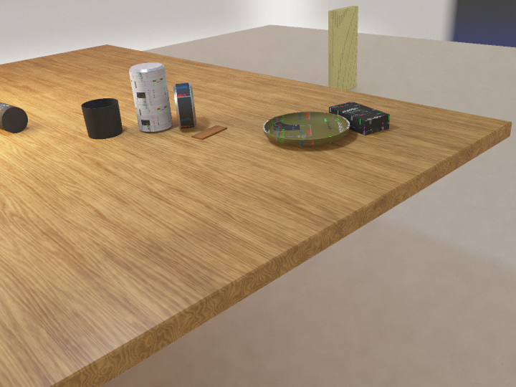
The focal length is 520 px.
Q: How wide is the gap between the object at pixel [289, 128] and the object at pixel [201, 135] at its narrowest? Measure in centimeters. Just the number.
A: 8.4
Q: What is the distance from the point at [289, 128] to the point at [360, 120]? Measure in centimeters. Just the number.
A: 13.3
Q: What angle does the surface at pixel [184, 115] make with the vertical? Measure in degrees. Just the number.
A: 8
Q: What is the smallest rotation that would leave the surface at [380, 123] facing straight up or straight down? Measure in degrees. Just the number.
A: 90
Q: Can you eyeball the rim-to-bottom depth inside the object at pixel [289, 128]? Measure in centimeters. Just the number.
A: 1.8
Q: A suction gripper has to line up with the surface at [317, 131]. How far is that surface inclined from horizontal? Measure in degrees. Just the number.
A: 0
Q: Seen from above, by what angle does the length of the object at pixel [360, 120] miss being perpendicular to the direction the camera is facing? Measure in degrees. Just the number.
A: 61
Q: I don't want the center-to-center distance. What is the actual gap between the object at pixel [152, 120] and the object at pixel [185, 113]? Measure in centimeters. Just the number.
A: 1.1
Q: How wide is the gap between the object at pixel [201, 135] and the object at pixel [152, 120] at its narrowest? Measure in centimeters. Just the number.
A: 6.9
